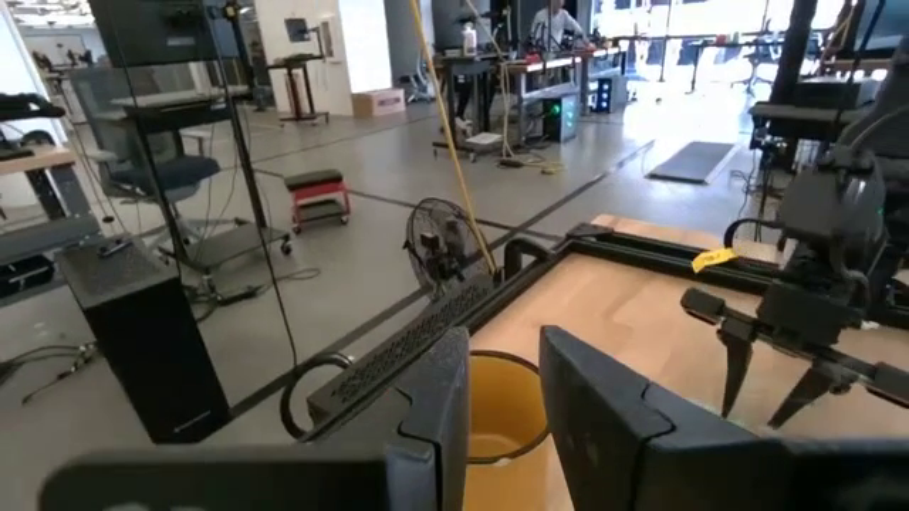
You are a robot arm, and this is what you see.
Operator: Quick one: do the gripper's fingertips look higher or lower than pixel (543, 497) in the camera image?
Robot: higher
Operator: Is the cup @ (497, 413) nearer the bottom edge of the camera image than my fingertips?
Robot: yes
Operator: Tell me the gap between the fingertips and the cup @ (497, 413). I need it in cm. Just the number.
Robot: 30.9
